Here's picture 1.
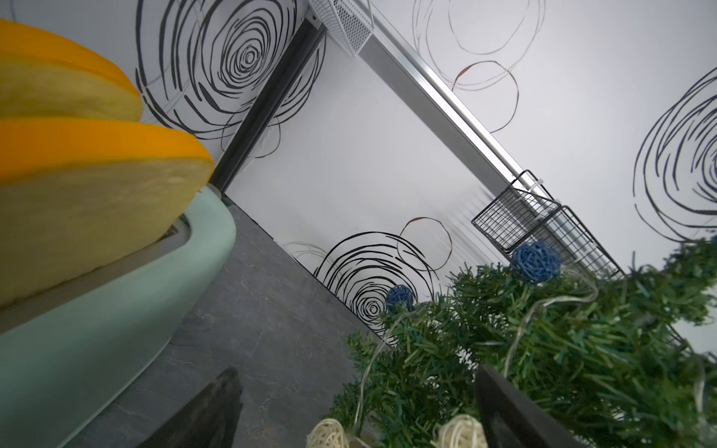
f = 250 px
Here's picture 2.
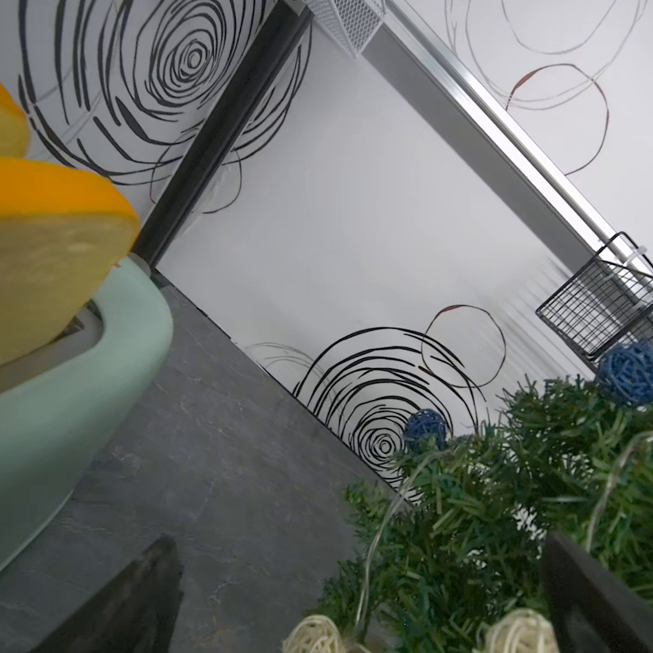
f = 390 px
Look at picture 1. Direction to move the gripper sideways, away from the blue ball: left.
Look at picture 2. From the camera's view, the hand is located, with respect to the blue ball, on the left.
